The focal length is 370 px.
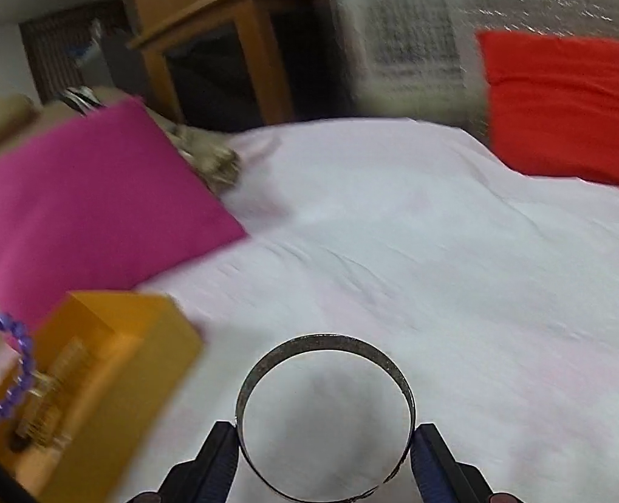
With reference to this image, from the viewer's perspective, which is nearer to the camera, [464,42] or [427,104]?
[464,42]

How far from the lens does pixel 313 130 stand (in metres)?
0.661

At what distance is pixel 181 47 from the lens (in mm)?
859

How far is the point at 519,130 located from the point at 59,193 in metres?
0.777

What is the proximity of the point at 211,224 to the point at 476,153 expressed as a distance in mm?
403

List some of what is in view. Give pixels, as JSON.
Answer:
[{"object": "metal bangle", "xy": [325, 353]}]

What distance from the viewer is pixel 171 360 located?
0.271 metres

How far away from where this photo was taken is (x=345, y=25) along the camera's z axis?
0.875 m

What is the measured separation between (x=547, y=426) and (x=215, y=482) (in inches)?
7.81

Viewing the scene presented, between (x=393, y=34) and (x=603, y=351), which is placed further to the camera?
(x=393, y=34)

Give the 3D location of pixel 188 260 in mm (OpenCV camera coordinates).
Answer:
(-165, 9, 492)

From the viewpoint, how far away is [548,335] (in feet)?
0.753

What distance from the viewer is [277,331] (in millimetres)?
310

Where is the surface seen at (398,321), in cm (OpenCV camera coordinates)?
(7.1, 5.5, 28.8)

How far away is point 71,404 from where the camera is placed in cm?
29.3

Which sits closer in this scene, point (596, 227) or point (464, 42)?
point (596, 227)

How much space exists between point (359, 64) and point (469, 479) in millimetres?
1035

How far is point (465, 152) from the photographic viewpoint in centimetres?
51.2
